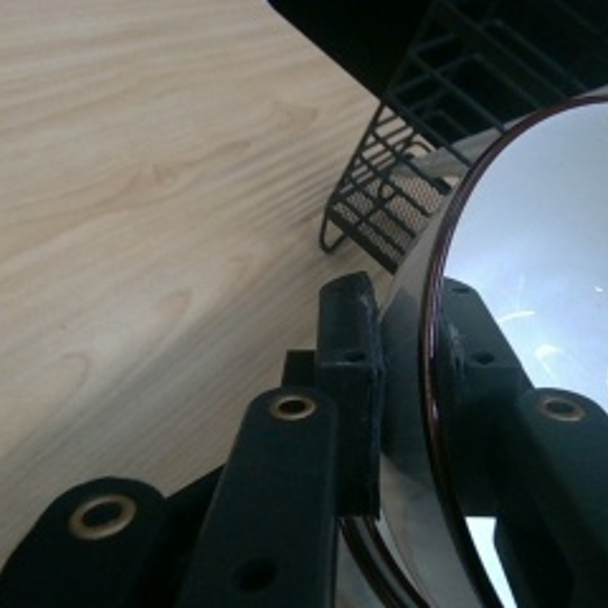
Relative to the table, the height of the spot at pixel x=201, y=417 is 0.000 m.
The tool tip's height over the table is 0.111 m.
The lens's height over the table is 0.195 m.
